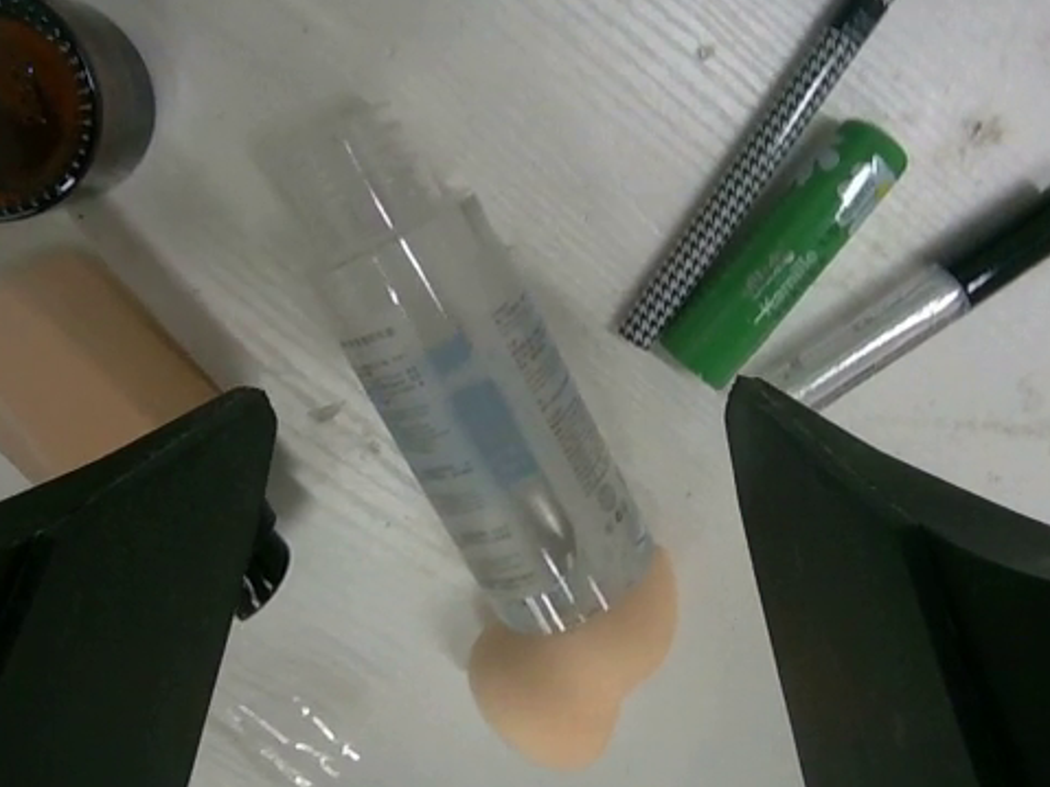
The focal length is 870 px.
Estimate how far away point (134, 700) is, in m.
0.10
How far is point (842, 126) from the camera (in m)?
0.20
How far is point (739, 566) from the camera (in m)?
0.23
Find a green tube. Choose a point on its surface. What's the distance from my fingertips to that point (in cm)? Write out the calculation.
Where the fingertips would meet: pixel (497, 403), depth ≈ 14.9 cm
Green tube: pixel (770, 268), depth ≈ 19.3 cm
Ahead = object depth − fingertip depth = 19.3 − 14.9 = 4.4 cm
Right of the fingertips ≈ 5.9 cm
Down from the fingertips ≈ -2.4 cm
Total distance = √(ahead² + right² + down²) = √(4.4² + 5.9² + (-2.4)²) = 7.7 cm
